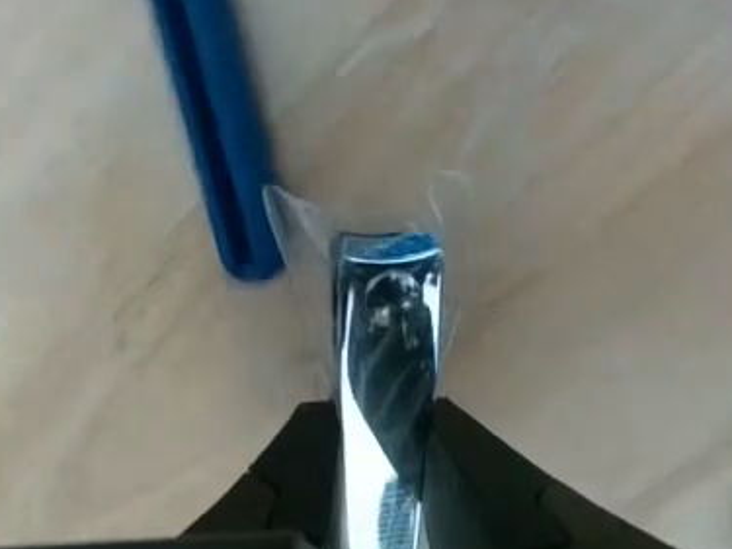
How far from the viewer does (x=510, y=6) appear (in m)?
0.097

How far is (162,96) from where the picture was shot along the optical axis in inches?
3.95

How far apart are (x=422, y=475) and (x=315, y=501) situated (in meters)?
0.036

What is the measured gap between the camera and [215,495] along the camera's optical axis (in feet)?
0.407

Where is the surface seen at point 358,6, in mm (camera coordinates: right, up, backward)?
(-1, 40, -97)

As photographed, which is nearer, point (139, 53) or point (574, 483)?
point (139, 53)

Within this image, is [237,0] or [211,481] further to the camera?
[211,481]

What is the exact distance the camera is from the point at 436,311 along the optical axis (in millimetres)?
98

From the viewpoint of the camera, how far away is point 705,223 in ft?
0.351

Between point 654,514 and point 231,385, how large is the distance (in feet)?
0.283

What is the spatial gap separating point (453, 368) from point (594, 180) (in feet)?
0.129

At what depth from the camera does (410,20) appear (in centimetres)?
9.7

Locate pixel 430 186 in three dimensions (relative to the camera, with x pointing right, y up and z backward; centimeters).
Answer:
(1.0, 1.4, -10.5)

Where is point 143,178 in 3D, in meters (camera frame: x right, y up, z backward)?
(-0.037, 0.016, -0.104)

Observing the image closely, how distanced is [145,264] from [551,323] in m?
0.072

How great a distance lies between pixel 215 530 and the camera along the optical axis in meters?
0.061

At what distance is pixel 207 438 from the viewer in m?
0.120

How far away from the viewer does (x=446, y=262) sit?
4.28 inches

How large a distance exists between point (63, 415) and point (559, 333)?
9.5cm

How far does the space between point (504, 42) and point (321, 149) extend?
32 millimetres
